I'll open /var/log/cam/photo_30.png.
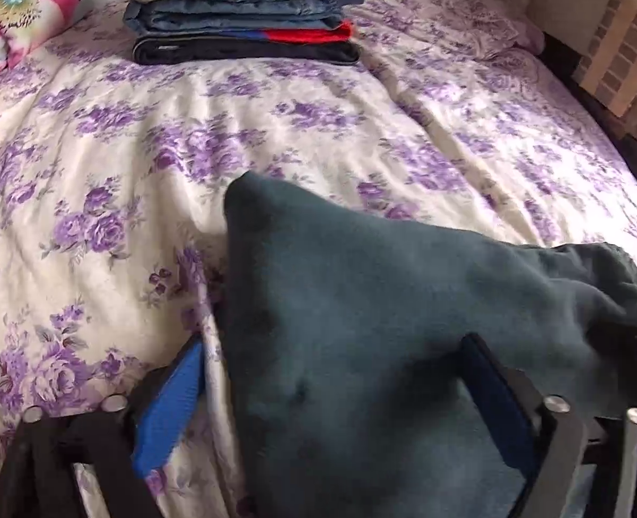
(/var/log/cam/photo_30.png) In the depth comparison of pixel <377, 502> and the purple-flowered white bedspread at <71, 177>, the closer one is pixel <377, 502>.
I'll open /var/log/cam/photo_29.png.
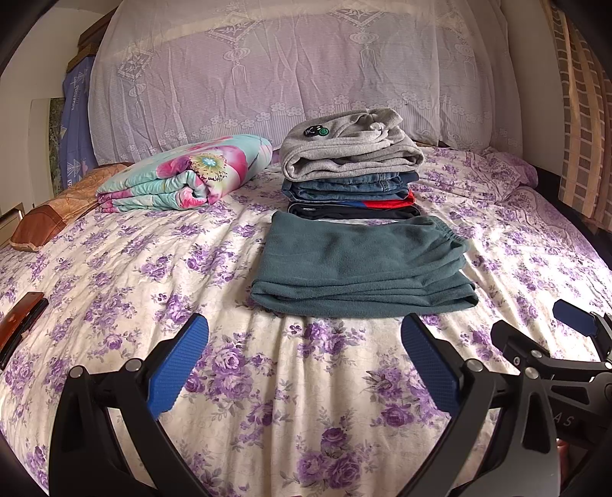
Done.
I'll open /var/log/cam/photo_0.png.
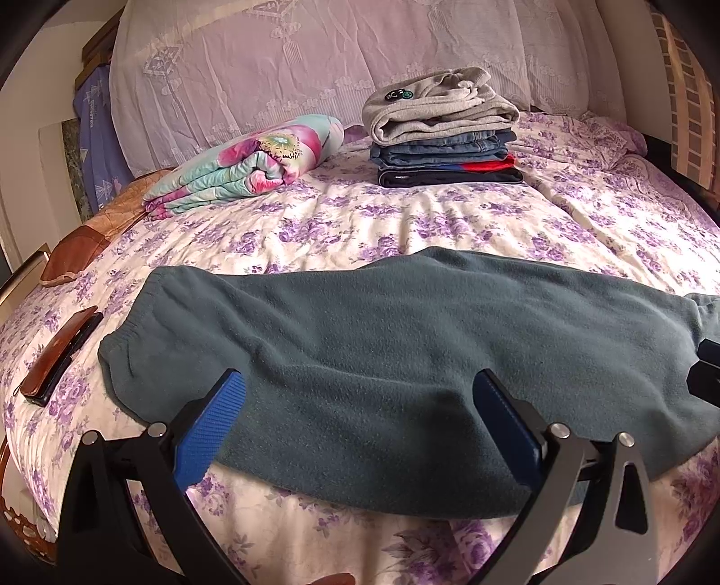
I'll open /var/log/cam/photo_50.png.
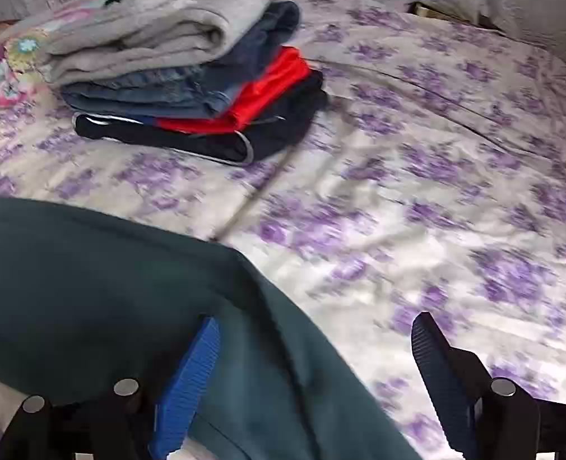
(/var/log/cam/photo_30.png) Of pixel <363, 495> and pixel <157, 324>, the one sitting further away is pixel <157, 324>.
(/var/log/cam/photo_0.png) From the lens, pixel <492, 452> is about four inches away.
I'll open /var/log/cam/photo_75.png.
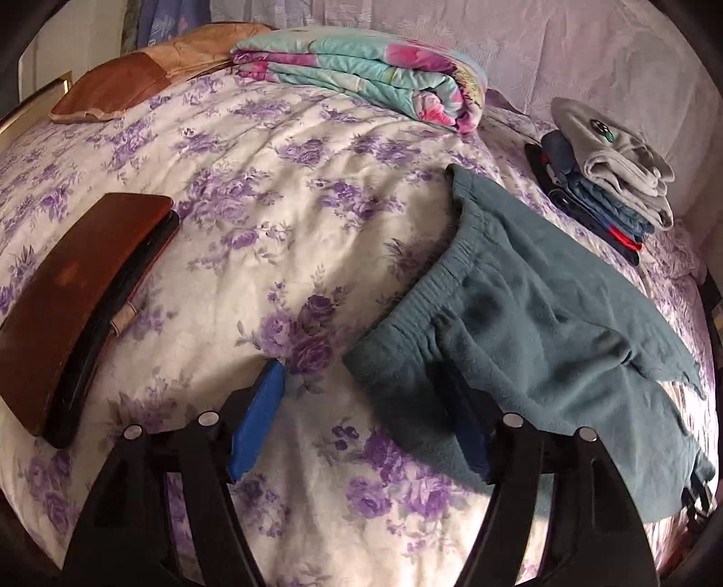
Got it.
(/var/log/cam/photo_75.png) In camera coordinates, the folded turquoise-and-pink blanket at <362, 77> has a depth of thirteen inches.
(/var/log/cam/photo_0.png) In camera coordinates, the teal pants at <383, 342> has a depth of six inches.
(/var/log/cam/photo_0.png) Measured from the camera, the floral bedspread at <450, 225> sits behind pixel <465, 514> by eight inches.
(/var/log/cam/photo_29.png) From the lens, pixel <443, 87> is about twenty-one inches away.
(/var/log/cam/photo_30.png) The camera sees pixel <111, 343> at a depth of four inches.
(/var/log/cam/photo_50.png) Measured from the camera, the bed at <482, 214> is eleven inches away.
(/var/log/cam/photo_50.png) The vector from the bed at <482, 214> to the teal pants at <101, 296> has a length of twelve inches.
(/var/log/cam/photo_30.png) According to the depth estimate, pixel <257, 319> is four inches from the camera.
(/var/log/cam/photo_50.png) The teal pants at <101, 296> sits seven inches from the camera.
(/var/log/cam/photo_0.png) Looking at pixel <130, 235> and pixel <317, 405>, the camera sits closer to pixel <317, 405>.
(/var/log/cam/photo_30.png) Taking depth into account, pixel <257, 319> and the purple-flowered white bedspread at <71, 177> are six inches apart.
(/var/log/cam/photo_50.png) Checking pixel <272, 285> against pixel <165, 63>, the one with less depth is pixel <272, 285>.
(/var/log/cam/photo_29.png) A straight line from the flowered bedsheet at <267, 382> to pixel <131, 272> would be nine inches long.
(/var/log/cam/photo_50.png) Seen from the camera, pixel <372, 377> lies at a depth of six inches.
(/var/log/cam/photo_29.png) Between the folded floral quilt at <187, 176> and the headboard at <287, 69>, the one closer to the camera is the folded floral quilt.
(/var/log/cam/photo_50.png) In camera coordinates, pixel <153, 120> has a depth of twelve inches.
